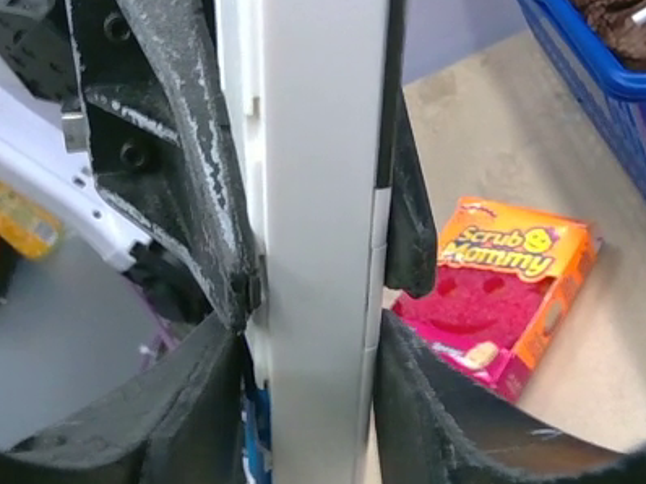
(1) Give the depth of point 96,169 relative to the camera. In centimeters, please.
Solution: 15.6 cm
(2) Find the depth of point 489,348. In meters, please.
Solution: 0.423 m
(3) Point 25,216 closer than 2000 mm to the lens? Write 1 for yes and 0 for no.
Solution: 1
